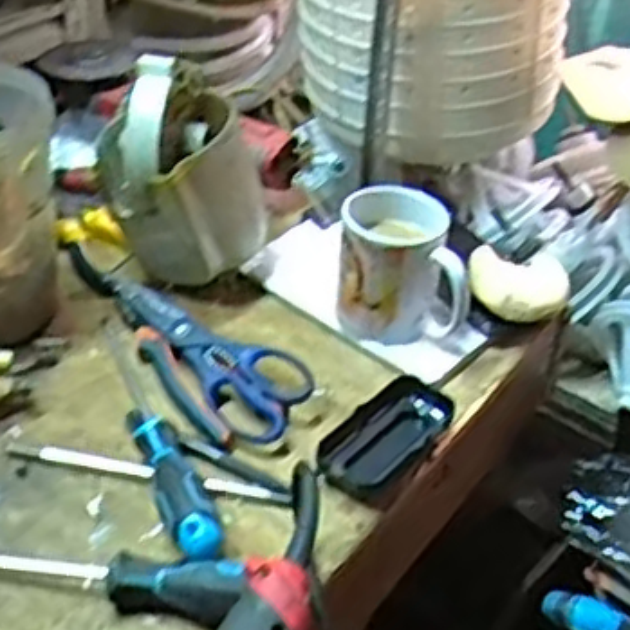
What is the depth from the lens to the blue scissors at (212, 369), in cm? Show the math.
Edge pixels: (115, 282), (300, 405)
True size across the view ≈ 16.7 cm
Size in pixels = √((300 - 115)² + (405 - 282)²) = 222 px
Focal length ≈ 1030 px
Distance = focal length × true size / size in pixels = 1030 × 16.7 / 222 = 77.5 cm
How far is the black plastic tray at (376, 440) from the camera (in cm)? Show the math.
Edge pixels: (332, 487), (439, 390)
True size across the view ≈ 10.1 cm
Size in pixels = √((439 - 332)² + (487 - 390)²) = 144 px
Distance = focal length × true size / size in pixels = 1030 × 10.1 / 144 = 72.2 cm
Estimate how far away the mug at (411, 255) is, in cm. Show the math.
Edge pixels: (400, 185), (400, 344)
True size across the view ≈ 12.5 cm
Size in pixels = 344 - 185 = 159 px
Distance = focal length × true size / size in pixels = 1030 × 12.5 / 159 = 81.0 cm
